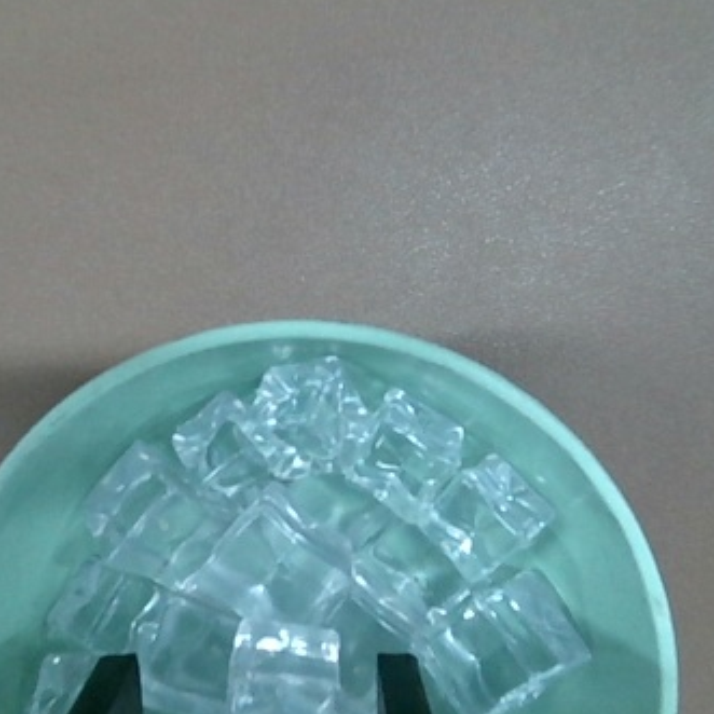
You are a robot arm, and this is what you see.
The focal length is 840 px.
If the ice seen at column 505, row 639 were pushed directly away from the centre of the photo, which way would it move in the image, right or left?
Right

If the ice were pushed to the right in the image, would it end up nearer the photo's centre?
No

